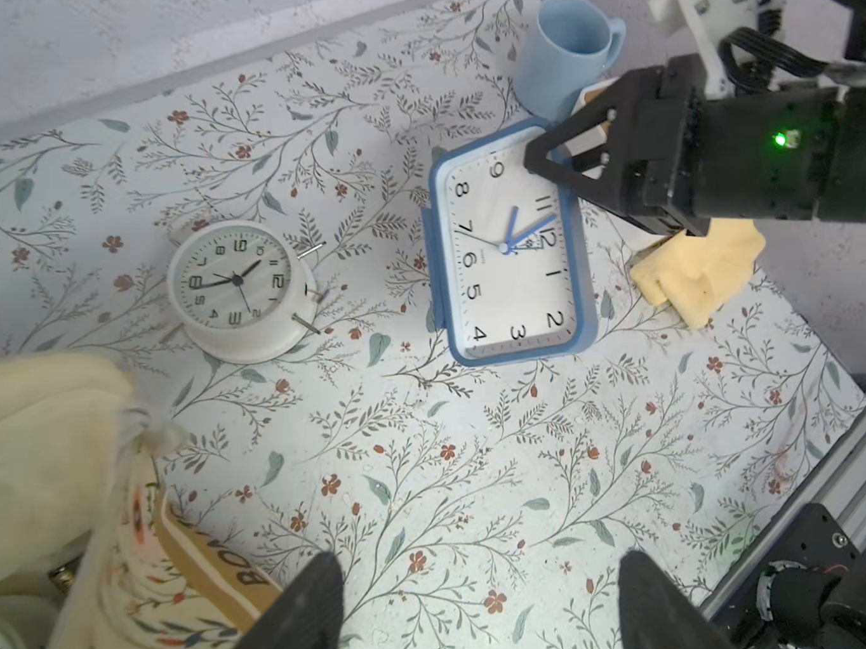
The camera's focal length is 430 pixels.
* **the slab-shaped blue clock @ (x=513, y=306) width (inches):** 4.4
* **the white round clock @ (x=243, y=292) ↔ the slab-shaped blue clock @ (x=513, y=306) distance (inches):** 8.8
